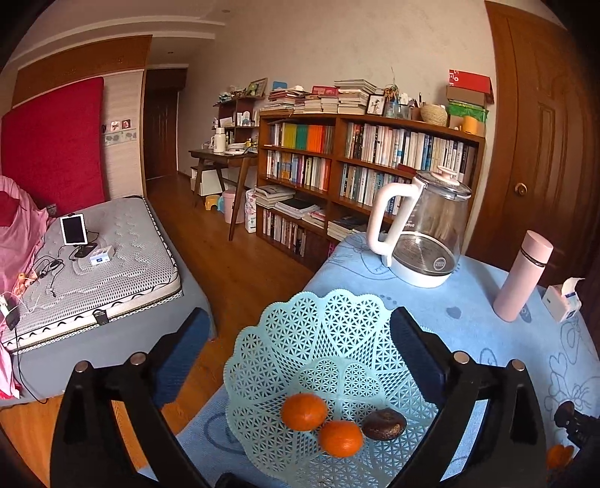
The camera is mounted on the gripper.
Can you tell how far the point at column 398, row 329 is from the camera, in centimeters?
10.2 centimeters

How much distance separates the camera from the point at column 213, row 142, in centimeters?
198.8 centimeters

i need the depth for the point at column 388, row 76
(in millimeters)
1069 millimeters

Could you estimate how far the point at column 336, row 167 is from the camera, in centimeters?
134.0 centimeters

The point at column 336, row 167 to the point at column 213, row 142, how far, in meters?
1.348 meters

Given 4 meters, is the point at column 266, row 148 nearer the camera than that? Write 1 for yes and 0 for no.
1

